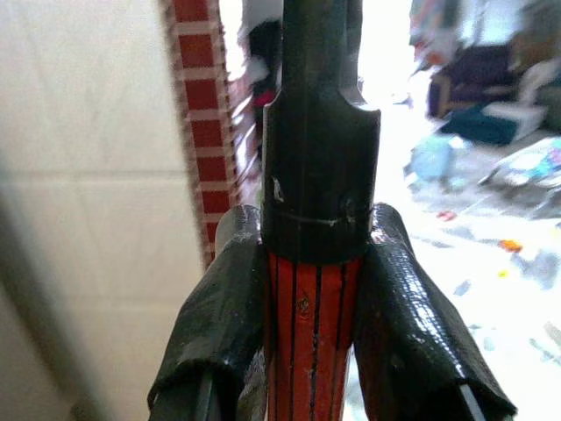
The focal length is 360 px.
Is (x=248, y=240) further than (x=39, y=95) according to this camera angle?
No

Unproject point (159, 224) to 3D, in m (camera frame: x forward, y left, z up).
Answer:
(0.570, 0.191, -0.026)

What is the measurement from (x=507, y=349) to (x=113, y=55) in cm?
127.3

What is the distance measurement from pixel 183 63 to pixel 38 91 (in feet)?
0.736

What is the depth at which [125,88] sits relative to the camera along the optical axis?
0.481 metres

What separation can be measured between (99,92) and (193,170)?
0.533 ft

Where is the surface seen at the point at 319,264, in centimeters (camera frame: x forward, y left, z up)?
(6.8, -0.7, -1.1)

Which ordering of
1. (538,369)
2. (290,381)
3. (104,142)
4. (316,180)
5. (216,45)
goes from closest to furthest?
(316,180), (290,381), (216,45), (104,142), (538,369)

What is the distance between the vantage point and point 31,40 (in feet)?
1.553

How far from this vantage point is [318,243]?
0.217 feet

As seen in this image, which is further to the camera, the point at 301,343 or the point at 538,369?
the point at 538,369

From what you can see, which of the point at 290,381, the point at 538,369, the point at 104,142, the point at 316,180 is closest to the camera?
the point at 316,180

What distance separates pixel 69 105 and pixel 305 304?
0.552m

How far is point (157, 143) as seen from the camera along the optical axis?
0.510 meters

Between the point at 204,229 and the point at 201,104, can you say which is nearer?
the point at 201,104

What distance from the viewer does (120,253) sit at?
610mm

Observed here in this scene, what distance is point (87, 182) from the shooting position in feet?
1.831

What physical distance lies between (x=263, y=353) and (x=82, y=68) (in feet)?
1.750

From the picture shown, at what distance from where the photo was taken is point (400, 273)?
0.212 feet

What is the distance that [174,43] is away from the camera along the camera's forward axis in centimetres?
44.3

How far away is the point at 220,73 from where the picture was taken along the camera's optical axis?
17.66 inches

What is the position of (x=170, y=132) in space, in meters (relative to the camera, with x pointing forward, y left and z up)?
(0.499, 0.153, 0.106)

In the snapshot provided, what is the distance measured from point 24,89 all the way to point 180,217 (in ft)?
0.907
